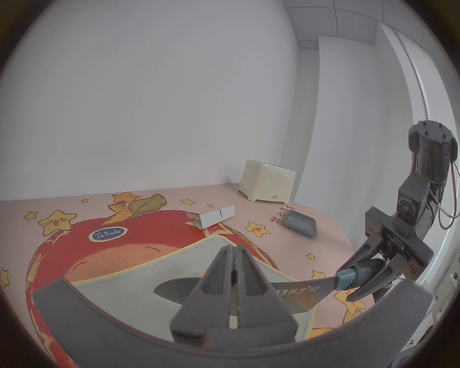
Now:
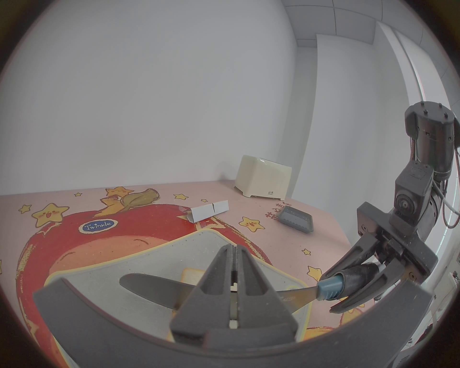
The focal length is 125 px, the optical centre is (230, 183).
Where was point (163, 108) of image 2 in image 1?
[169, 114]
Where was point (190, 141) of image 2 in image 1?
[195, 146]
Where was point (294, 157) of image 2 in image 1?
[297, 159]
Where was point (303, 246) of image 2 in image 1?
[308, 250]
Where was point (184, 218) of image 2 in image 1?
[192, 224]
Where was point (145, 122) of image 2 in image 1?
[151, 128]
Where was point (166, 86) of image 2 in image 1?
[171, 91]
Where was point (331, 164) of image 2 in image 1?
[333, 166]
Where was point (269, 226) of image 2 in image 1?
[274, 230]
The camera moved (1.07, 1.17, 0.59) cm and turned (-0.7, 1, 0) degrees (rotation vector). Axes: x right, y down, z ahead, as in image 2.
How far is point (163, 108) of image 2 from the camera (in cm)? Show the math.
Same point in image 1: (169, 114)
Lens distortion: too large to triangulate
Depth by eye ≈ 31.1 cm
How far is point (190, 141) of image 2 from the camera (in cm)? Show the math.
Same point in image 1: (195, 146)
Lens distortion: small
With the camera's turn undone = (195, 146) rotated by (0.7, -1, 0) degrees = (193, 144)
Shift in x = 193 - 190 = 3 px, too small to triangulate
Depth by eye ≈ 43.3 cm
